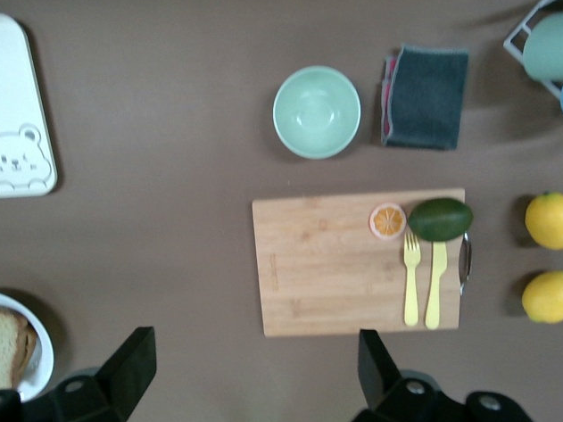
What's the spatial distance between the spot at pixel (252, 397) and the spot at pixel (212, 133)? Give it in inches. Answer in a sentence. The distance is about 19.0 inches.
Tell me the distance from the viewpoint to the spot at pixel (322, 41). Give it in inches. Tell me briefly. Somewhere near 20.0 inches.
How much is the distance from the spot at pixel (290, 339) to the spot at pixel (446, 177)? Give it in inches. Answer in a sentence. It comes to 14.9 inches.
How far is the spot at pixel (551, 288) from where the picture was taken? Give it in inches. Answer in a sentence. It's roughly 20.3 inches from the lens.
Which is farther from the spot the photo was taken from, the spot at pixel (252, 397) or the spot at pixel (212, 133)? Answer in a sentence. The spot at pixel (252, 397) lies farther out.
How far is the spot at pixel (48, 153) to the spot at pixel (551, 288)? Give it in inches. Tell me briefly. Straight line: 32.2 inches.
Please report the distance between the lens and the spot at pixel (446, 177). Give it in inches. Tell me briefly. Depth: 21.2 inches.
